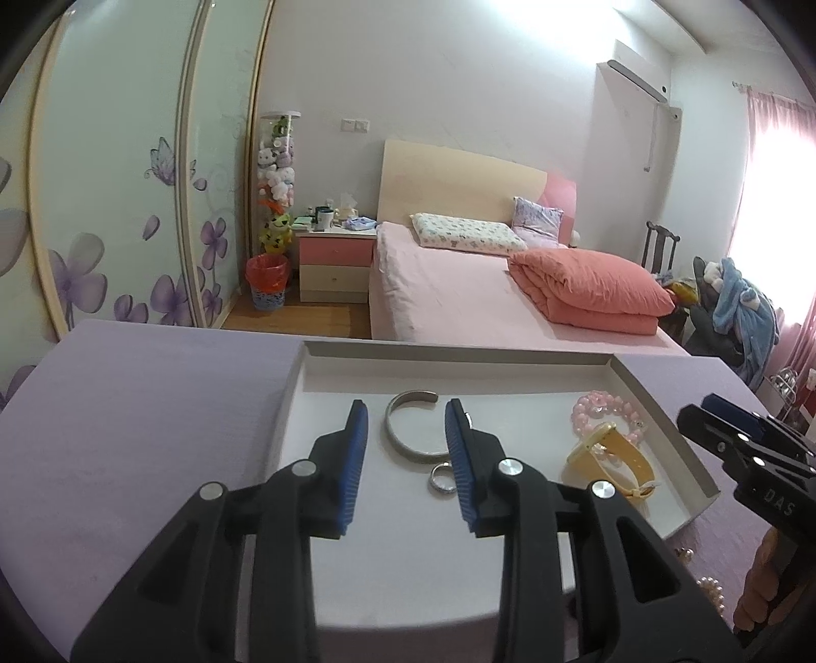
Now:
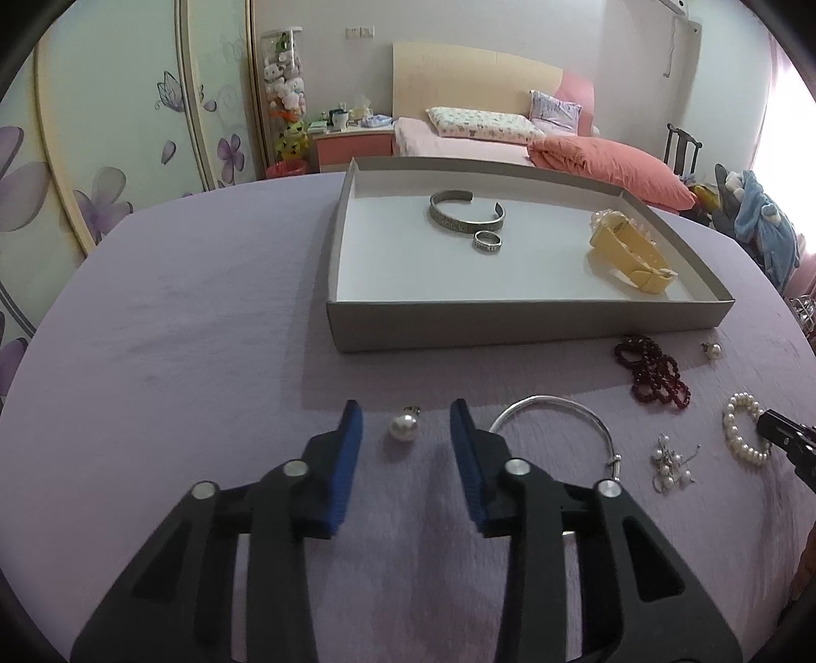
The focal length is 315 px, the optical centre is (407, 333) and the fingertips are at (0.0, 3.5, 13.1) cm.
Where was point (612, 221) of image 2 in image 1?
[596, 436]
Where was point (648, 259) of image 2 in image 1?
[631, 466]
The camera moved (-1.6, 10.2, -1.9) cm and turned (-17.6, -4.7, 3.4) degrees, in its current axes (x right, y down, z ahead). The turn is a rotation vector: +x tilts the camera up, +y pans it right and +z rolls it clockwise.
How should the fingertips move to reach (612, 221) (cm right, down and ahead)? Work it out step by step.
Same point in image 1: (596, 436)
Lens distortion: too large to triangulate
Estimated depth: about 21.2 cm
Right of the camera: about 17.4 cm
Down from the camera: about -9.5 cm
Offset = (right, down, depth) - fingertips = (17.4, -9.5, 21.2) - (0.0, 3.5, 13.1) = (17.4, -13.0, 8.1) cm
Between the fingers? no
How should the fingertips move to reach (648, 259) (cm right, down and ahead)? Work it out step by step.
Same point in image 1: (631, 466)
Lens distortion: too large to triangulate
Estimated depth: about 21.8 cm
Right of the camera: about 22.1 cm
Down from the camera: about -6.8 cm
Offset = (right, down, depth) - fingertips = (22.1, -6.8, 21.8) - (0.0, 3.5, 13.1) = (22.1, -10.3, 8.7) cm
Between the fingers? no
